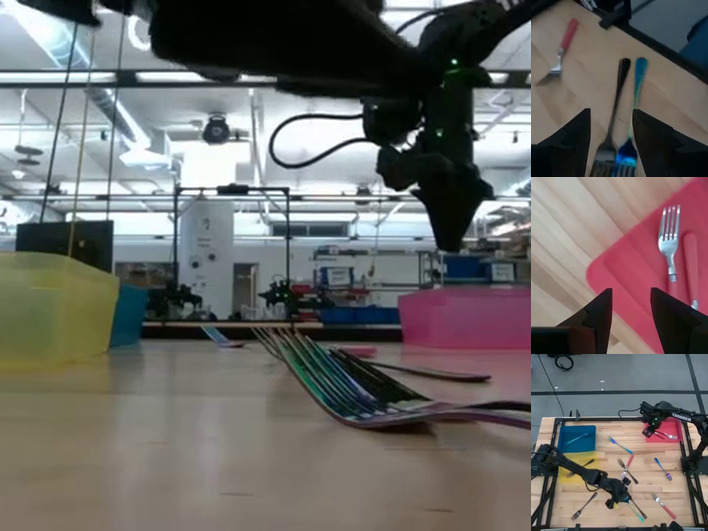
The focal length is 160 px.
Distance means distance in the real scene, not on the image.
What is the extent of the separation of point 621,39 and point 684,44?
108mm

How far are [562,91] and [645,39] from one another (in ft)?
0.561

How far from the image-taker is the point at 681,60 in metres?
0.260

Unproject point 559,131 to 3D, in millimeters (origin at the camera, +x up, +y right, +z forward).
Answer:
(-19, -26, 68)

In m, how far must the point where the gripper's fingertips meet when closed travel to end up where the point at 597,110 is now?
0.128

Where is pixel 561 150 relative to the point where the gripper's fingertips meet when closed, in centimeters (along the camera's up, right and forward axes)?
(0.4, -1.3, -6.9)

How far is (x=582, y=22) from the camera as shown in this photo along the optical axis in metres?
0.342

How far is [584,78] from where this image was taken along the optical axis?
0.265 meters

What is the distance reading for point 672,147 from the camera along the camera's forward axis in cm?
6.4

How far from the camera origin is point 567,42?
1.014ft

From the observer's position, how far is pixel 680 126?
21.0 centimetres

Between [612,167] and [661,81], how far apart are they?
140mm

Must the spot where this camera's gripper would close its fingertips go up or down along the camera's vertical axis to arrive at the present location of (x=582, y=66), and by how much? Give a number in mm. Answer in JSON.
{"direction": "up", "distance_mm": 60}

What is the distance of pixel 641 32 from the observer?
30.0 cm

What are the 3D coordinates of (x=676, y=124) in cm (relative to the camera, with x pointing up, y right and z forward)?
(-4.6, 7.2, 21.2)

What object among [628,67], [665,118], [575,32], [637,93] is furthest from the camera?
[575,32]

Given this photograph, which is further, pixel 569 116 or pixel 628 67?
pixel 628 67

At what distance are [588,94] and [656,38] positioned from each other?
15.4 centimetres

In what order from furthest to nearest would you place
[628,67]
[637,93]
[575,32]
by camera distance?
[575,32], [628,67], [637,93]

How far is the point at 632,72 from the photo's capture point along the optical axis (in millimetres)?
260

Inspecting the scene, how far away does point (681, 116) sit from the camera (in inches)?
8.50

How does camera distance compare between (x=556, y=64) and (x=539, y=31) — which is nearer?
(x=556, y=64)

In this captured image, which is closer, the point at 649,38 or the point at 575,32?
the point at 649,38

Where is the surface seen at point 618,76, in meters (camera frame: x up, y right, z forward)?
(0.020, -0.003, 0.258)

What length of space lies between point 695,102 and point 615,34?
185 mm

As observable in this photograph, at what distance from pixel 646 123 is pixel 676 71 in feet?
0.613

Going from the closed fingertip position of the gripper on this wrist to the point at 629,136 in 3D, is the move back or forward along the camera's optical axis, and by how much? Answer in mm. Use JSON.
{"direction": "forward", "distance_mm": 99}
